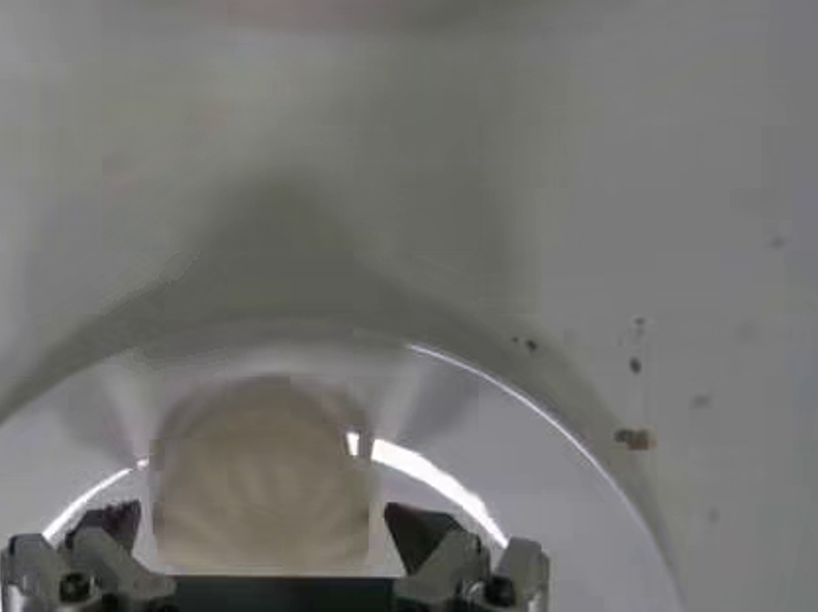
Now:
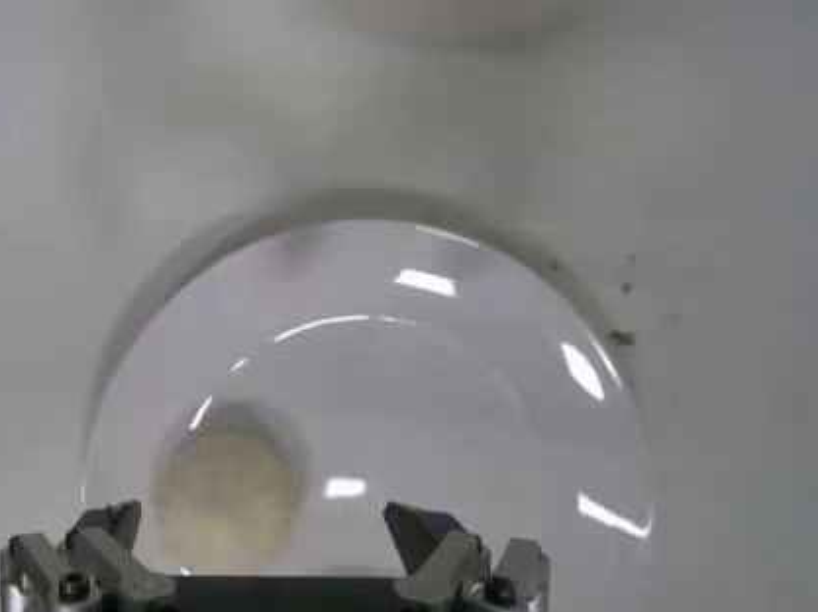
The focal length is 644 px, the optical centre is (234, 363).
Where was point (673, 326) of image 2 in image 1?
[702, 414]
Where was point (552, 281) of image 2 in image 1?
[528, 368]
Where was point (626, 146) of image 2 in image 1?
[621, 160]
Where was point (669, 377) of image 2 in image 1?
[701, 486]
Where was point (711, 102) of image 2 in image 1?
[738, 85]
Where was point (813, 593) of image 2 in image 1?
out of view
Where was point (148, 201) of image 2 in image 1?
out of view
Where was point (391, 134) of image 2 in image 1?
[277, 173]
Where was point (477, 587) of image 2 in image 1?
on the gripper
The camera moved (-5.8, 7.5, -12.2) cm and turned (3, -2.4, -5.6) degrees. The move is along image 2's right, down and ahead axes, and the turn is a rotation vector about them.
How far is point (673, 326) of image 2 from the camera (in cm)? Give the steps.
Same point in image 1: (702, 414)
Lens distortion: small
Without the rotation = (702, 414) rotated by (-3, 2.4, 5.6) degrees = (739, 499)
Shift in y = 499 - 326 = 173 px
Pixels from centre = 499 - 363 = 136 px
Depth = (focal length * move down - pixels from centre * move ahead) / shift = (644 * 7.5 - 136 * (-12.2)) / 173 = (4830 - (-1659.2)) / 173 = 6489.2 / 173 = 37.5 cm
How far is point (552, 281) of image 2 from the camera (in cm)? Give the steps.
Same point in image 1: (528, 368)
Lens distortion: small
Without the rotation = (528, 368) rotated by (-3, 2.4, 5.6) degrees = (559, 433)
Shift in y = 433 - 281 = 152 px
Pixels from centre = 433 - 363 = 70 px
Depth = (focal length * move down - pixels from centre * move ahead) / shift = (644 * 7.5 - 70 * (-12.2)) / 152 = (4830 - (-854)) / 152 = 5684 / 152 = 37.4 cm
